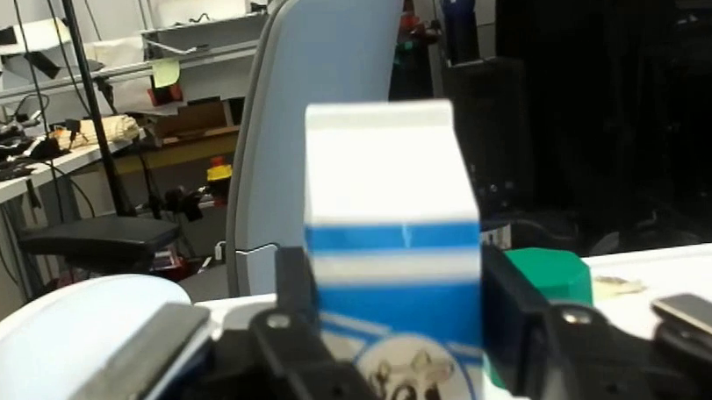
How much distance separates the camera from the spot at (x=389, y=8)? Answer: The camera is 0.938 metres from the spot at (x=389, y=8).
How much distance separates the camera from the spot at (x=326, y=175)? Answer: The camera is 0.163 metres from the spot at (x=326, y=175).
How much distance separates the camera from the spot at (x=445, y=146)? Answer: The camera is 0.173 metres from the spot at (x=445, y=146).
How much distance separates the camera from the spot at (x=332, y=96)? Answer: The camera is 0.879 metres from the spot at (x=332, y=96).
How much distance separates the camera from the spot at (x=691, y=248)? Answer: The camera is 0.335 metres from the spot at (x=691, y=248).
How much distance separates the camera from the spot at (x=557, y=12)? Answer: The camera is 2.004 metres from the spot at (x=557, y=12).
